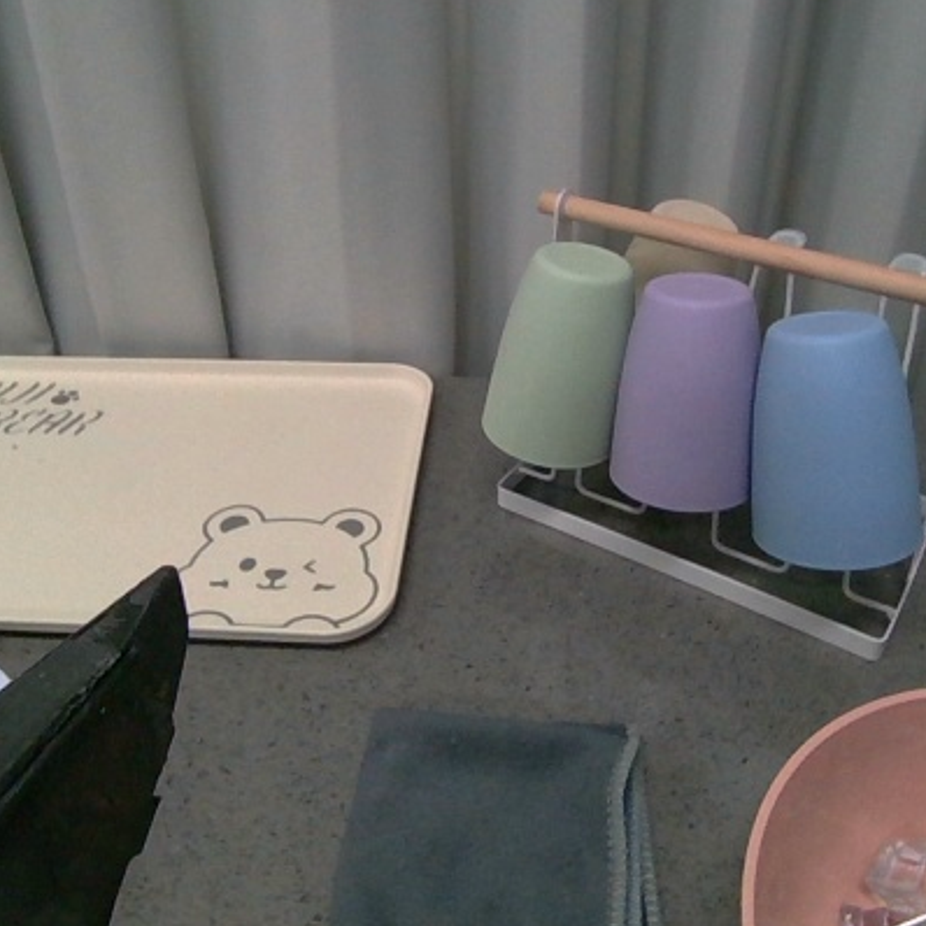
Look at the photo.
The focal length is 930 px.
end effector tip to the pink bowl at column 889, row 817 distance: 11.4 in
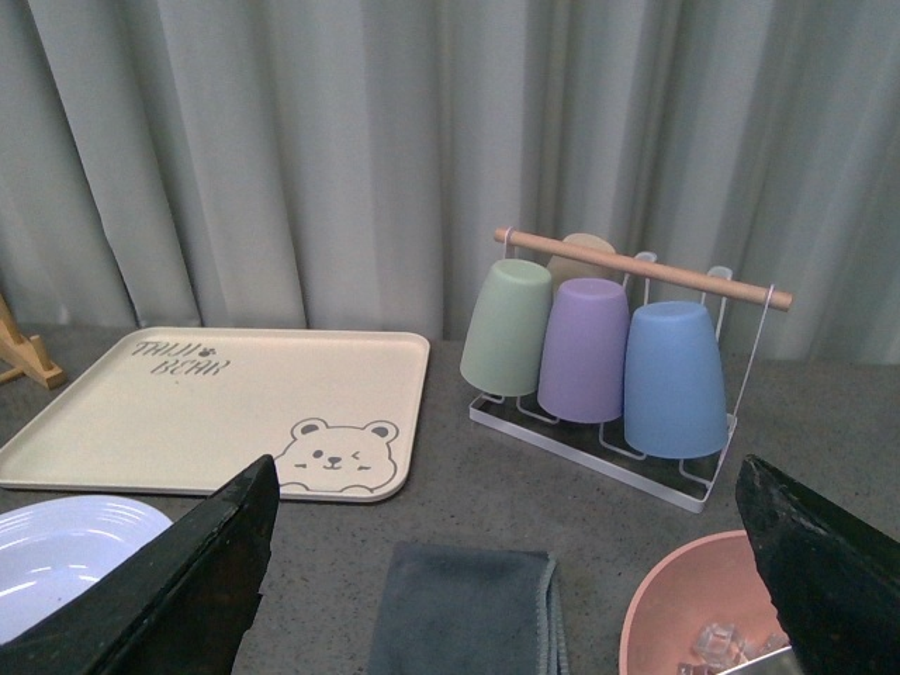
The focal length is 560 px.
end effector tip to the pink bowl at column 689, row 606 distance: 10.9 in
